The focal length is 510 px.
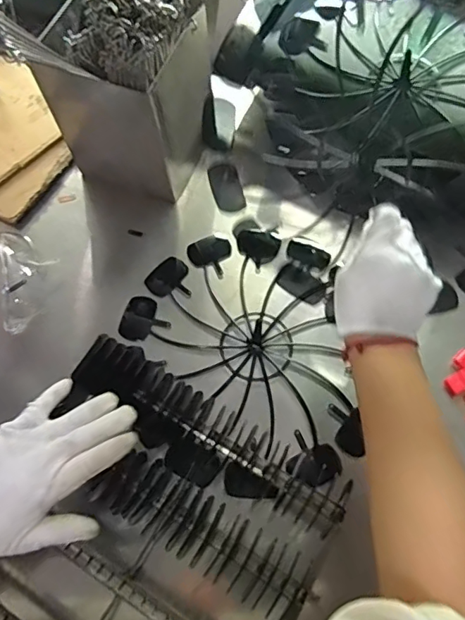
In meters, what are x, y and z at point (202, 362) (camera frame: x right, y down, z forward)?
(-0.035, 0.062, 0.610)

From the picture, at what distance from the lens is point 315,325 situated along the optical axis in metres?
0.632

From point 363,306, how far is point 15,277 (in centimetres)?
45.0

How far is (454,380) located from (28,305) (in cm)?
53.3

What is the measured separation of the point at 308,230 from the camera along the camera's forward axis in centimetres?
69.0

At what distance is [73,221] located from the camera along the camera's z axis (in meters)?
0.712

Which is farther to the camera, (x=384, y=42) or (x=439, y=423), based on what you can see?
(x=384, y=42)

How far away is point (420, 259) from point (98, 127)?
517 millimetres

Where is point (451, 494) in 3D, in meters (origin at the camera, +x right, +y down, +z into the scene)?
(0.154, 0.129, 0.362)

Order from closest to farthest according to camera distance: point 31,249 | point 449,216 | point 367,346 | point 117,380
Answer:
point 367,346 → point 117,380 → point 449,216 → point 31,249

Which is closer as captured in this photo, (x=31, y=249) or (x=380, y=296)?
(x=380, y=296)

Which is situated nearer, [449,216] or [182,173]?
[449,216]

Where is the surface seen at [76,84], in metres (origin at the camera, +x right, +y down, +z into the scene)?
(-0.228, -0.329, 0.743)

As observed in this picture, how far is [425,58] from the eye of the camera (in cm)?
60.7

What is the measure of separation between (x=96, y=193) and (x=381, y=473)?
554 millimetres

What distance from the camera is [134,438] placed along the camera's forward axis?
1.506ft

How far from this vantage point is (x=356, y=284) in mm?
452

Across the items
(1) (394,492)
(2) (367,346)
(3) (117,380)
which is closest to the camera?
(1) (394,492)

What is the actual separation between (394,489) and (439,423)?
0.061 metres

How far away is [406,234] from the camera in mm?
466

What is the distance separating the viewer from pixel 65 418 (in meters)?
0.467

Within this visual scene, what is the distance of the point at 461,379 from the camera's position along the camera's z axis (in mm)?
586

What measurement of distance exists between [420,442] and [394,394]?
0.041m
